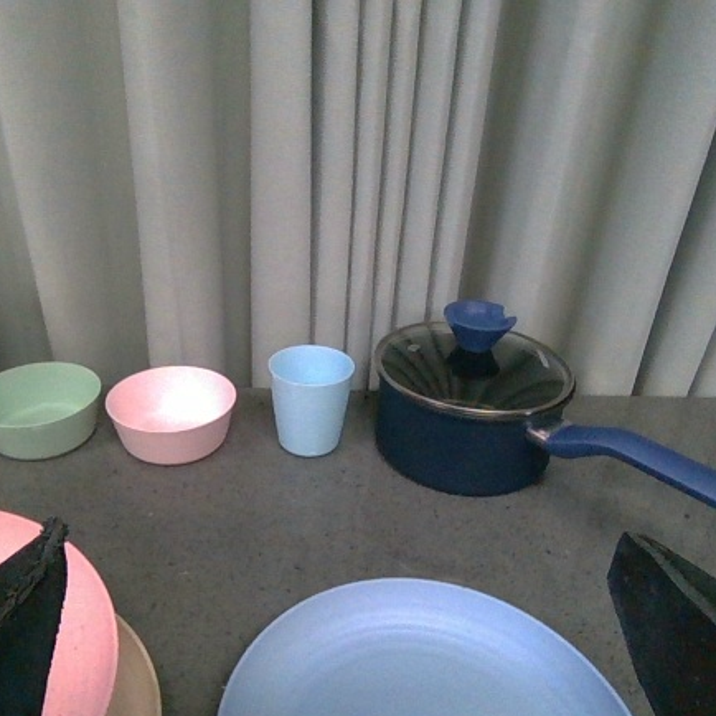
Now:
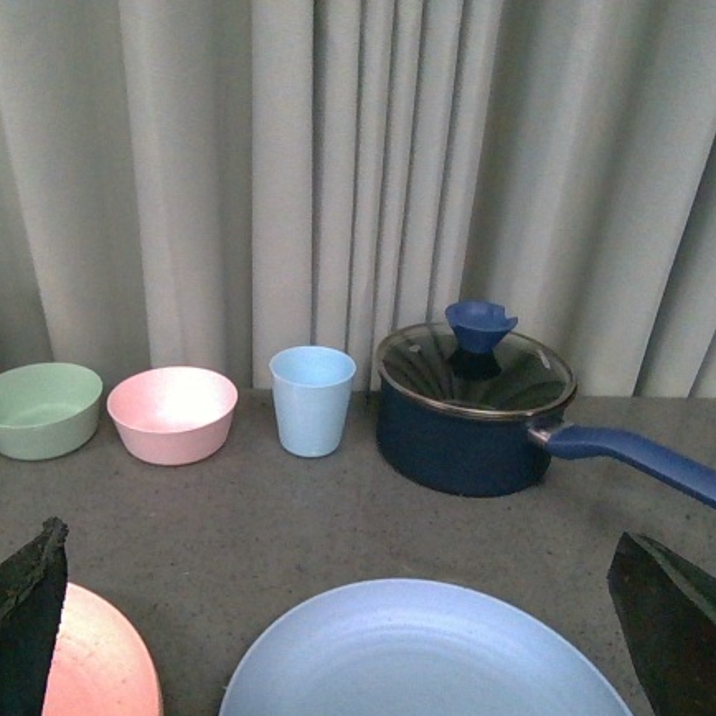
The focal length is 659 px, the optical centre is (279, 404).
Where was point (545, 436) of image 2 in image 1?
[543, 435]
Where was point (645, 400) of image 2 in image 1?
[644, 399]
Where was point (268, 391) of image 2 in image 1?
[266, 391]
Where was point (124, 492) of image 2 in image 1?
[123, 491]
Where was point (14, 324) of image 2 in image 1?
[12, 323]
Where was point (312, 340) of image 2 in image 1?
[311, 339]
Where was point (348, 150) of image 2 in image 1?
[347, 149]
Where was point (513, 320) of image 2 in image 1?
[512, 319]
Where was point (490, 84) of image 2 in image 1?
[489, 83]
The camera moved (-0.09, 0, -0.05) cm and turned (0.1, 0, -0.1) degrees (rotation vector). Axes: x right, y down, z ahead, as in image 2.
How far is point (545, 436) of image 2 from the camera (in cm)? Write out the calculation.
Match in image 1: (543, 435)
Lens distortion: small
With the camera's turn undone = (543, 435) rotated by (-0.1, 0, 0.1) degrees = (543, 437)
Shift in x = 543 - 545 = -2 px, too small to triangulate
Estimated depth ~ 51.6 cm
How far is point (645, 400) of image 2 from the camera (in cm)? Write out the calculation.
Match in image 1: (644, 399)
Lens distortion: small
With the camera's turn undone = (644, 399) rotated by (-0.1, 0, 0.1) degrees = (644, 401)
Shift in x = 644 - 645 = -1 px, too small to triangulate
Estimated depth ~ 71.4 cm
